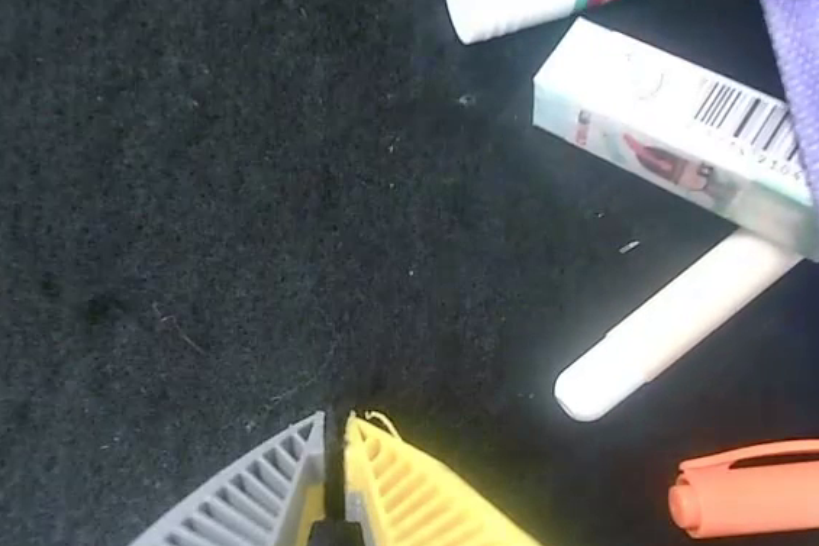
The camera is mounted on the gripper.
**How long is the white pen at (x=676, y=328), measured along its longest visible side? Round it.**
Somewhere around 0.06 m.

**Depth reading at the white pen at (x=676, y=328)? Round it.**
Roughly 0.14 m.

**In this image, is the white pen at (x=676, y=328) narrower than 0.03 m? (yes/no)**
yes

